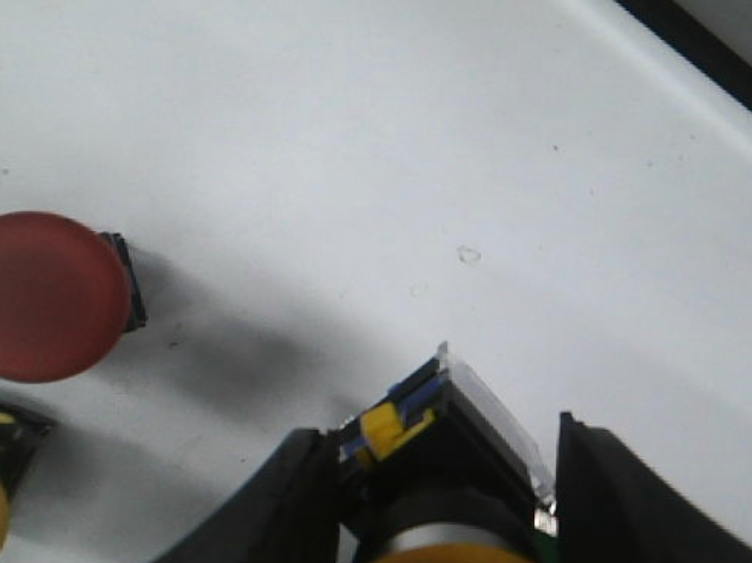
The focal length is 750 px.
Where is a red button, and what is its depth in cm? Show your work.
Location: (40, 286)
Opposite edges: (42, 213), (42, 381)
Size in the image = 381 - 213 = 168 px
True size ≈ 3.7 cm
Depth = focal length * true size / size in the image = 750 * 3.7 / 168 = 16.5 cm
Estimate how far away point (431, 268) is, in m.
0.272
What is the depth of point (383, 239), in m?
0.265
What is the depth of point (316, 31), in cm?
25.4
